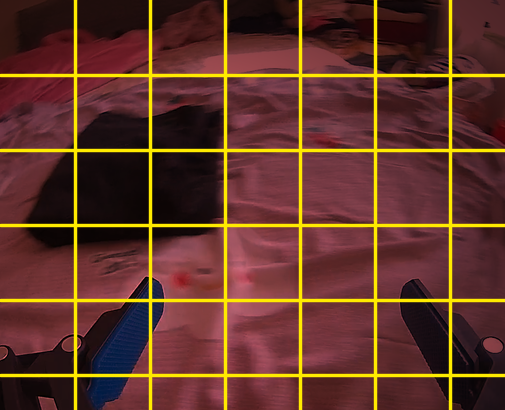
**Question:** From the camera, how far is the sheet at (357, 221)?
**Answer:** Its depth is about 24.8 cm.

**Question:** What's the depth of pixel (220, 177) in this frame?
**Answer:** The depth is 32.4 cm.

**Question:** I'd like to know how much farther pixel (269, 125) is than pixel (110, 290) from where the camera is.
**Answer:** My estimate is 20.9 cm.

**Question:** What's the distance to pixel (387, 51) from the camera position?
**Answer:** The camera is 145.8 cm from pixel (387, 51).

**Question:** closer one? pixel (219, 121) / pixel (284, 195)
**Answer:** Pixel (284, 195).

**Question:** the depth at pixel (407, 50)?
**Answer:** Approximately 146.0 cm.

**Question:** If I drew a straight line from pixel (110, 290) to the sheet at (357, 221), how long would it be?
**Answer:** Just about 21.6 cm.

